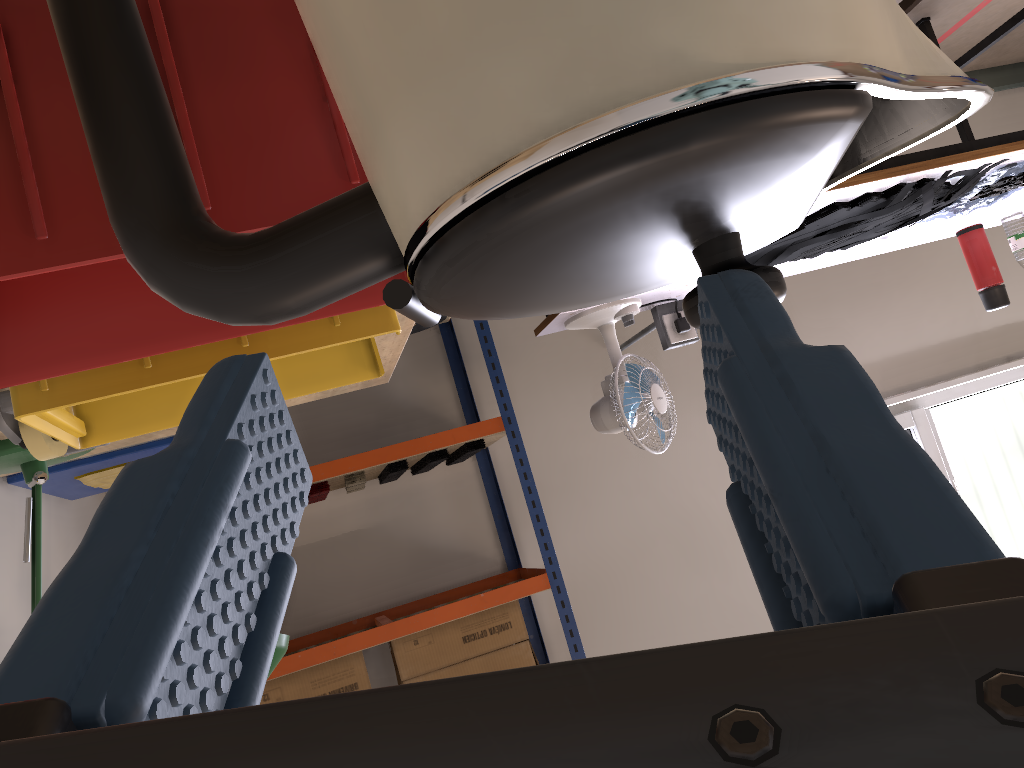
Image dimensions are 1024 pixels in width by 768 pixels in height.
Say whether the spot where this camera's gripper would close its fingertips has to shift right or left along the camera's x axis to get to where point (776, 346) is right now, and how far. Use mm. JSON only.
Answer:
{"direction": "right", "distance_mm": 39}

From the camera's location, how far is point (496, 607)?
2.282 meters

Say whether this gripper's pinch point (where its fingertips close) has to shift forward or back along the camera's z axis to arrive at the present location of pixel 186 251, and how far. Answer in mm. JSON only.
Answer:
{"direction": "forward", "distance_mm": 62}

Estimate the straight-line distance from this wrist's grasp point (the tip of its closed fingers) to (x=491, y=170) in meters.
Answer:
0.041

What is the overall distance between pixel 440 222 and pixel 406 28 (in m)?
0.037

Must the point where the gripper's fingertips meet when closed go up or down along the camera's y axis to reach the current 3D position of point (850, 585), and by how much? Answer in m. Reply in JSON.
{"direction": "down", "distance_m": 0.019}

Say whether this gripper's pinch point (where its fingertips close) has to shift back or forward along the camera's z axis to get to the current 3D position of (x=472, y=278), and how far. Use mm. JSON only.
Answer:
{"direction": "forward", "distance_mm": 34}

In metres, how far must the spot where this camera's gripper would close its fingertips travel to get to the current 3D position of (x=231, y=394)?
0.044

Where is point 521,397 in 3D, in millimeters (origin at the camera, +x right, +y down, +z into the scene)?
(31, 44, 2802)

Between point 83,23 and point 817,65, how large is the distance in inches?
7.28

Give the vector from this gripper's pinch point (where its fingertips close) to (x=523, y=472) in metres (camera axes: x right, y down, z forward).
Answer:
(0.034, 0.233, 2.127)

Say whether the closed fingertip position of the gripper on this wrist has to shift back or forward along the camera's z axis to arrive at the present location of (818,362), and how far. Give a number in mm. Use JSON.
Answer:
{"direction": "back", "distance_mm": 40}

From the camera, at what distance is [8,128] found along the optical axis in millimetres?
324

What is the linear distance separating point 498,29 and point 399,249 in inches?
2.65

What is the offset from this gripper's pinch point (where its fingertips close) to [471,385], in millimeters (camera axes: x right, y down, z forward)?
(-126, 5, 2619)

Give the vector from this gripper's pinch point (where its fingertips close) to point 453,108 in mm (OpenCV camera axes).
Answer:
(-8, -52, 11)

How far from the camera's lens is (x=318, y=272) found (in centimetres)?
21.2

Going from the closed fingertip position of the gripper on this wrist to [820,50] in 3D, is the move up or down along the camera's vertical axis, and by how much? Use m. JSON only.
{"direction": "up", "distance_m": 0.061}

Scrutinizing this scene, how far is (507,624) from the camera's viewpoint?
7.480ft

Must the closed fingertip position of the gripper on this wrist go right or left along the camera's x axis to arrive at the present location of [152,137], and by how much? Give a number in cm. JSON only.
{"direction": "left", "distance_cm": 8.9}
